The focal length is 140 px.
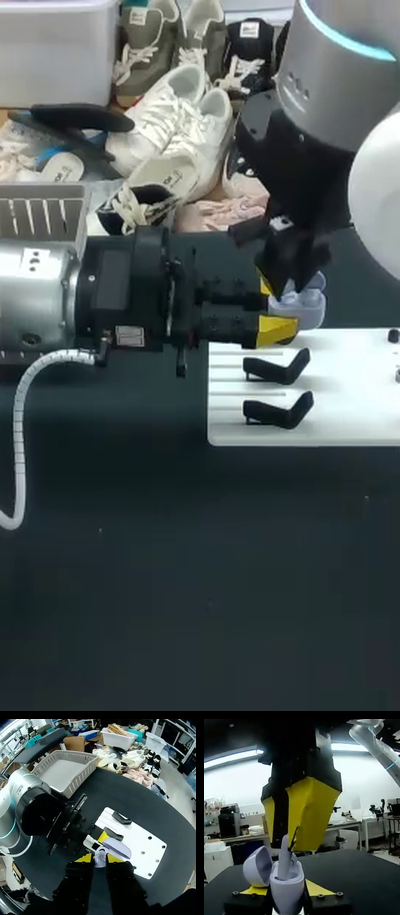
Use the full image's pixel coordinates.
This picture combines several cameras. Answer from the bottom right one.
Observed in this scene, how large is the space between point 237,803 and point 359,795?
2.590m

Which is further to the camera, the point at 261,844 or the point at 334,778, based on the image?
the point at 261,844

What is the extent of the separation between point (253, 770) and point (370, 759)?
3.111 meters

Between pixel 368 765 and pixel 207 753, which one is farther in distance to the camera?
pixel 368 765

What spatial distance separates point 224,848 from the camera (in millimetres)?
1972

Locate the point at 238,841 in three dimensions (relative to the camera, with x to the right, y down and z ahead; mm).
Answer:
(-1295, 483, 2652)

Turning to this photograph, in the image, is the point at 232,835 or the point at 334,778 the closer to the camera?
the point at 334,778

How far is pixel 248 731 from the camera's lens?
8.371 ft

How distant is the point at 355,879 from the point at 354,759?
3664 mm

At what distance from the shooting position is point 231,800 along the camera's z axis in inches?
116.60

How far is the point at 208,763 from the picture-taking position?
2.527 metres

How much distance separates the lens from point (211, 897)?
321 mm

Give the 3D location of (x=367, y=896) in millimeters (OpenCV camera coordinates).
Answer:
(163, 186, 278)

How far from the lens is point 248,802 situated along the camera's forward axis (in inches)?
117.99

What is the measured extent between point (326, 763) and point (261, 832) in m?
2.575

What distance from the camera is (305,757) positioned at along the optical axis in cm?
7.0

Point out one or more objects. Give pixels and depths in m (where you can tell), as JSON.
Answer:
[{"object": "white earbud", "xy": [284, 859]}, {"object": "lavender earbud case", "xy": [287, 889], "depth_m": 0.075}]

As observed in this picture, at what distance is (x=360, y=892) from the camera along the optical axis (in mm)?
303
